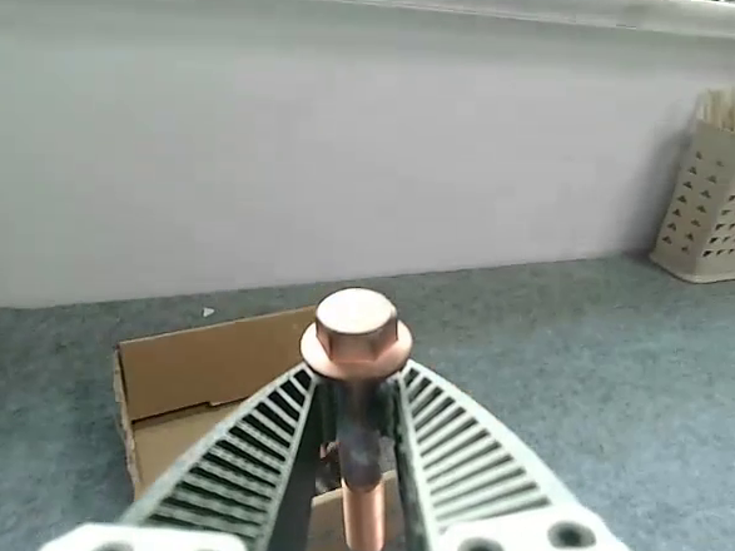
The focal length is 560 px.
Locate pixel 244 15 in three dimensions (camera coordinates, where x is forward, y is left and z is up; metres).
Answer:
(0.412, 0.088, 0.187)

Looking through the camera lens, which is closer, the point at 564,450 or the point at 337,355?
the point at 337,355

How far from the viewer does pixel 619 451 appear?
1.232ft

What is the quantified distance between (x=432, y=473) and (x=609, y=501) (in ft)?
0.981

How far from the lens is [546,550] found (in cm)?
7.2

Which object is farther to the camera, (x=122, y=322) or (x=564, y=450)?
(x=122, y=322)

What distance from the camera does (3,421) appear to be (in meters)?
0.351

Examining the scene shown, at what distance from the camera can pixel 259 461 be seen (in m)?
0.097

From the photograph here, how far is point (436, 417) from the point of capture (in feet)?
0.344

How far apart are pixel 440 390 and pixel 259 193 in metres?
0.392

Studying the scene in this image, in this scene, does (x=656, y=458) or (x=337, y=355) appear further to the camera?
(x=656, y=458)

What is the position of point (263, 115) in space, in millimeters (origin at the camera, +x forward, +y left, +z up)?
(450, 82, 126)

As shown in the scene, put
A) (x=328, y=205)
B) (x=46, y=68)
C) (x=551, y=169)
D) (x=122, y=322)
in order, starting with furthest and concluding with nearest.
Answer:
1. (x=551, y=169)
2. (x=328, y=205)
3. (x=122, y=322)
4. (x=46, y=68)

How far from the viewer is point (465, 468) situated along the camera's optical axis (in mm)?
92

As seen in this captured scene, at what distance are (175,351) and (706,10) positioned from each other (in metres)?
0.533

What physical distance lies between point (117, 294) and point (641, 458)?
420mm

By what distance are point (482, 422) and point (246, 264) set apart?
1.400 feet

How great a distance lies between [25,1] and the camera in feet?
1.205

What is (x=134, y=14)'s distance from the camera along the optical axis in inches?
15.37

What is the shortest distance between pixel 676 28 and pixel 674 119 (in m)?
0.105

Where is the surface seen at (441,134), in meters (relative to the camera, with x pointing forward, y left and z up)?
(0.508, -0.066, 0.126)

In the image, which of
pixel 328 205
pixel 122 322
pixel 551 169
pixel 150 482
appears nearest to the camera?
pixel 150 482

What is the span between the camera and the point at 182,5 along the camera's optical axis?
397 millimetres
